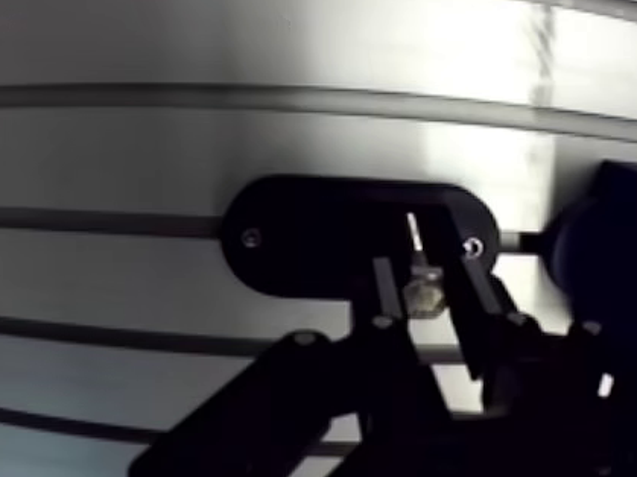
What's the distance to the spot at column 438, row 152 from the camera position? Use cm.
21.4
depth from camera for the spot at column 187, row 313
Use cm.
22.9
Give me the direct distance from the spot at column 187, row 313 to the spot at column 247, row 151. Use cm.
7.0
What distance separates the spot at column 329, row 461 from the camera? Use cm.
25.2
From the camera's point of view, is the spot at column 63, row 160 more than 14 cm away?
Yes.
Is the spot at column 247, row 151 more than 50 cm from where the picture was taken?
No.
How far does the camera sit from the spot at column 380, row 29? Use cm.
20.0
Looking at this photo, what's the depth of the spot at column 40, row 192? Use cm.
21.4
